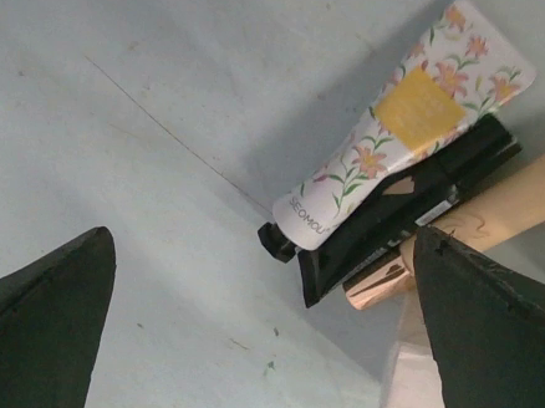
Left or right: which lateral move takes the gripper away from the floral tube at (397, 141)?
Left
To narrow the gripper's gap from the black tube at (411, 209), is a move to the left or to the right needed?
Right
The floral tube at (397, 141) stays where it is. Does the black tube at (411, 209) need to move up or down in the image to get there?
Up
Does forward motion of 6.6 cm put the gripper's fingertips on the near side of the point level with the floral tube at (397, 141)? Reply YES or NO.
NO
